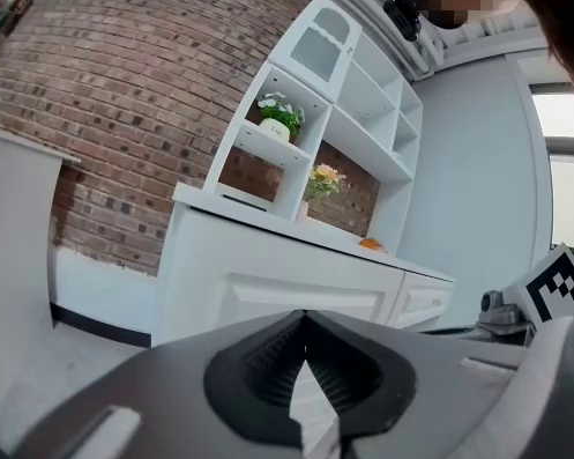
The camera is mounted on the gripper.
closest to cam between pixel 241,330 and pixel 185,118?
A. pixel 185,118
B. pixel 241,330
=> B. pixel 241,330
camera to pixel 329,147 distance pls
A. 512 mm
B. 1841 mm
C. 270 mm
D. 971 mm
=> D. 971 mm
camera to pixel 305,256 distance pls
A. 303 mm
B. 197 mm
=> B. 197 mm
Say the depth of pixel 342,216.
A. 1717 mm
B. 2665 mm
C. 4136 mm
D. 1107 mm
=> D. 1107 mm
Camera distance of pixel 207,268?
A. 344 mm
B. 157 mm
=> B. 157 mm
